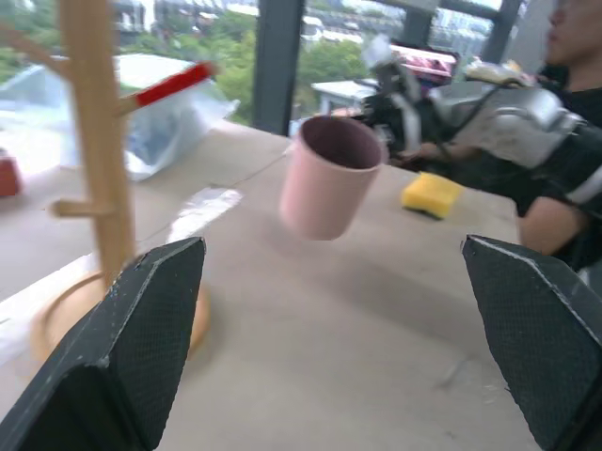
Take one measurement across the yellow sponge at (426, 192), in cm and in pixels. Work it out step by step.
True span ~ 6.4 cm
Opposite edges: (407, 187), (454, 201)
Span in the image = sqrt((454 - 407)**2 + (201 - 187)**2) = 49 px
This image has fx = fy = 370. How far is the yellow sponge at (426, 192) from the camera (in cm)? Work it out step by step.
Depth = focal length * true span / span in the image = 370 * 6.4 / 49 = 48.3 cm
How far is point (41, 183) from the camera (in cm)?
44.8
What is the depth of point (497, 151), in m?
0.377
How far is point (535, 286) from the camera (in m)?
0.072
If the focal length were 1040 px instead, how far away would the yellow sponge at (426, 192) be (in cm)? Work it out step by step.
Depth = focal length * true span / span in the image = 1040 * 6.4 / 49 = 135.8 cm
